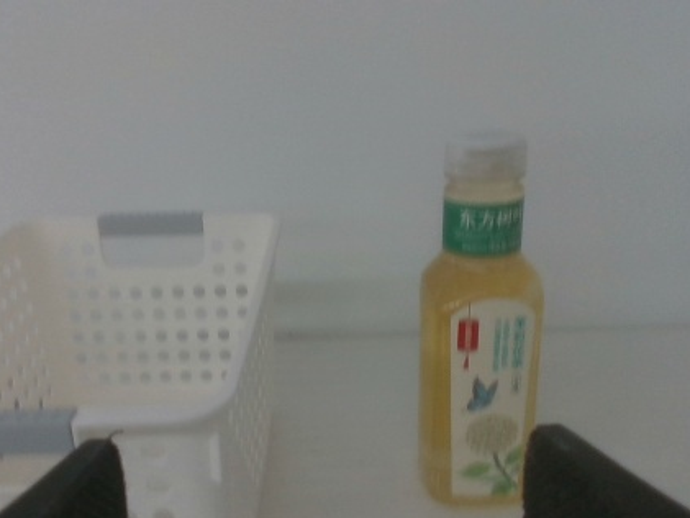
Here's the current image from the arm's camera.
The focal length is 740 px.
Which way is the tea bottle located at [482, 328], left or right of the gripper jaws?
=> right
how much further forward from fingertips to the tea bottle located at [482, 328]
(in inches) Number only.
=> 9.5
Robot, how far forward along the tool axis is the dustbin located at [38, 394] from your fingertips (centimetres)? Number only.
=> 36.1
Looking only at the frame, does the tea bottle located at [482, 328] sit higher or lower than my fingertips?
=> higher
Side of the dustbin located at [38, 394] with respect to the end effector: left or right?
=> left
